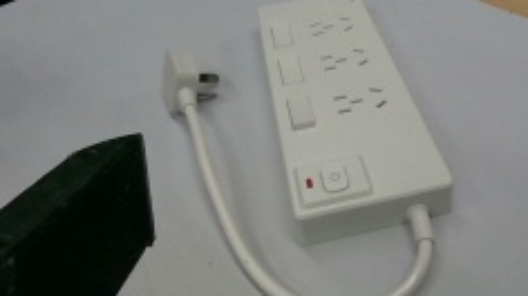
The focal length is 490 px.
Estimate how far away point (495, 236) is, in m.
0.256
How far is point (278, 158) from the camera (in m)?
0.310
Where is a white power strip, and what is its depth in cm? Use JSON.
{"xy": [365, 167], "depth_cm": 26.6}
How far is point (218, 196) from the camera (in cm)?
27.2
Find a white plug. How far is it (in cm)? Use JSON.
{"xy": [184, 77], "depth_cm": 32.8}
